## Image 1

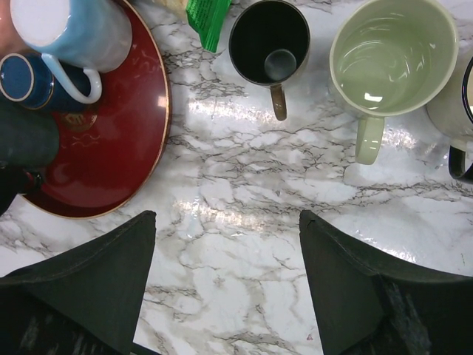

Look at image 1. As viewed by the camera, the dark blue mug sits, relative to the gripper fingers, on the left.
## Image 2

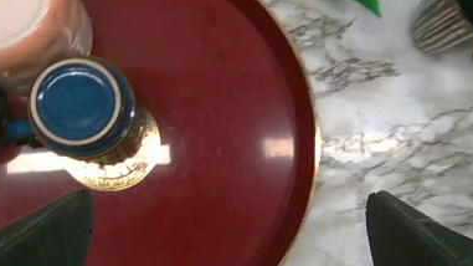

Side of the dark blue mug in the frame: left.
